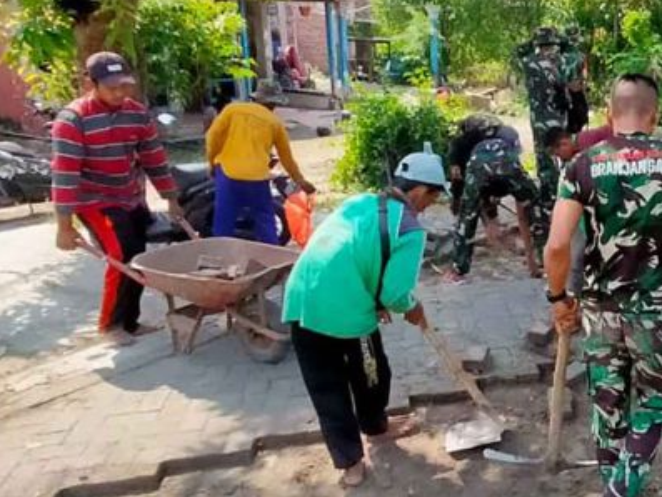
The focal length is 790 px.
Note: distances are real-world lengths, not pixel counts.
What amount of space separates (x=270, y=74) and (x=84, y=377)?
14.7 meters

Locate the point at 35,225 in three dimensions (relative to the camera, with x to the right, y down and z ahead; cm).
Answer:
(-302, -23, 823)

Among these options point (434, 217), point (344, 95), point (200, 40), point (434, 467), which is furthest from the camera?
point (344, 95)

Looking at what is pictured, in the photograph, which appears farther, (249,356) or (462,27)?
(462,27)

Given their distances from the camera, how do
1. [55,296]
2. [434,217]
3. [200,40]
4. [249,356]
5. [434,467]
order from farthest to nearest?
[200,40] → [434,217] → [55,296] → [249,356] → [434,467]

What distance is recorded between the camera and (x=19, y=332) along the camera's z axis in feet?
18.1

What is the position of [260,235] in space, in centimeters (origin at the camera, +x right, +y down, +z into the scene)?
(-52, -9, 590)

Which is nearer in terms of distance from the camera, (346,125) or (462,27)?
(346,125)

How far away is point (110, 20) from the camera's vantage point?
552 centimetres

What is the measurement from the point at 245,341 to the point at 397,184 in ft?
6.26

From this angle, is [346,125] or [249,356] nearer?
[249,356]

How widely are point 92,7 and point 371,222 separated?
345cm

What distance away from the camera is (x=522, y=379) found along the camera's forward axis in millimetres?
4174

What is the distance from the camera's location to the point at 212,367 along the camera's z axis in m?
4.67

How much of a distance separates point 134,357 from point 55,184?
114 cm

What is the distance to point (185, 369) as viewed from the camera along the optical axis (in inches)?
184

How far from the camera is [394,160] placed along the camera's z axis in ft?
27.7

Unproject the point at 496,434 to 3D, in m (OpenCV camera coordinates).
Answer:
(0.75, 0.84, 3.57)

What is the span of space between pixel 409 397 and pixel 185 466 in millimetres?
1158

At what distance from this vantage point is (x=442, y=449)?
11.9ft

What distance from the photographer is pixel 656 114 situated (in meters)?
2.63

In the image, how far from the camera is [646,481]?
110 inches

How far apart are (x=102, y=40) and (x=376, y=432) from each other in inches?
140
